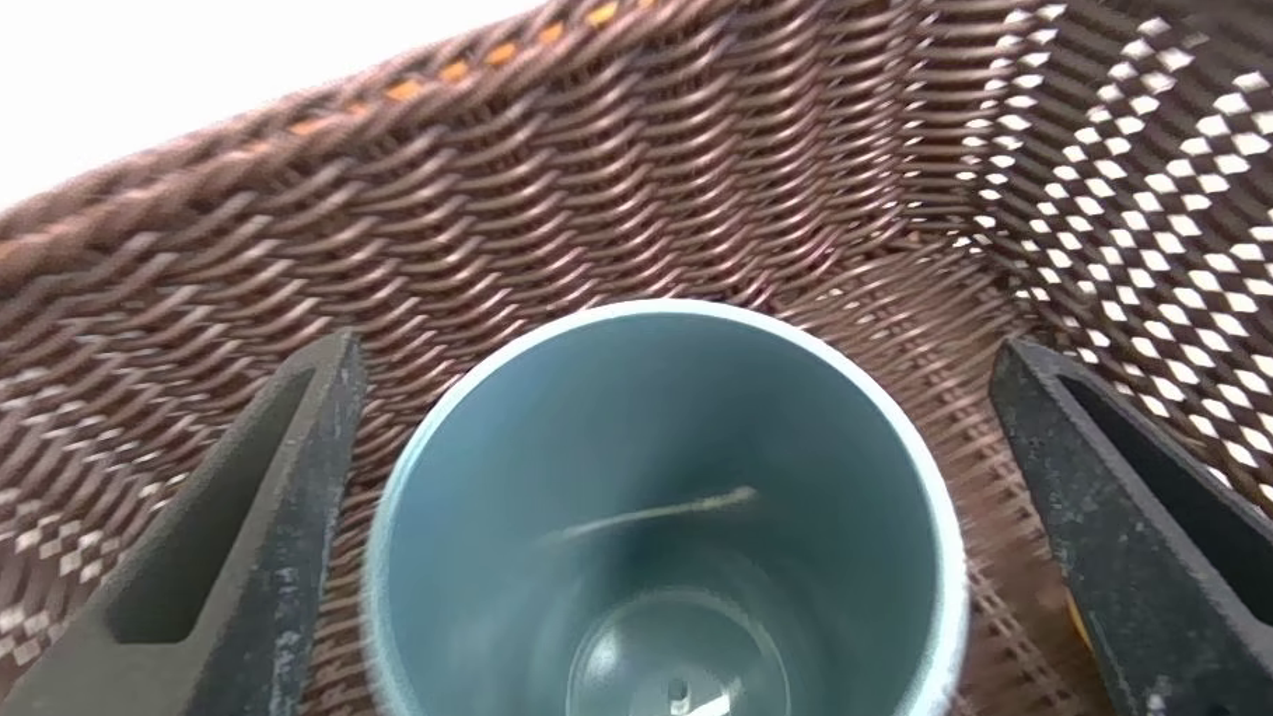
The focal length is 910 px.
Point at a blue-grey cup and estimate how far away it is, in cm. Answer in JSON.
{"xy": [668, 586], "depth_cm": 19.5}
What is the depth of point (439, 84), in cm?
17.1
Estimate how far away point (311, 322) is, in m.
0.198
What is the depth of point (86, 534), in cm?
20.1
